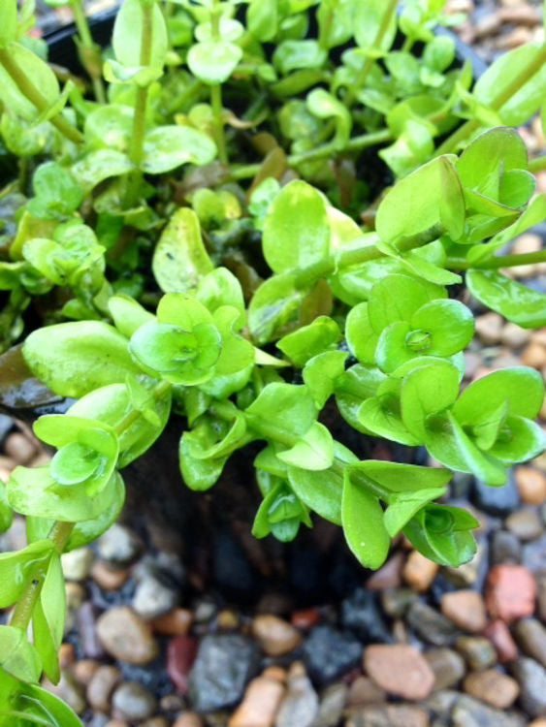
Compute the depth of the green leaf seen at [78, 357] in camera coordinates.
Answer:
Seen from the camera, the green leaf seen at [78, 357] lies at a depth of 25.5 centimetres.
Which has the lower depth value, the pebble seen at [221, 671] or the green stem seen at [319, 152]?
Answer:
Of the pebble seen at [221, 671] and the green stem seen at [319, 152], the one in front from the camera's view is the green stem.
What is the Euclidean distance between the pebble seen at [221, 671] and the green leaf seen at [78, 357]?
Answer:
A straight line from the pebble seen at [221, 671] to the green leaf seen at [78, 357] would be 13.9 centimetres long.
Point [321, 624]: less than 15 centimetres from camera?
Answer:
No.
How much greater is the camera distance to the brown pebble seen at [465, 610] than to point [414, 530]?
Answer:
The brown pebble seen at [465, 610] sits deeper in the scene than point [414, 530], by 12.9 centimetres.
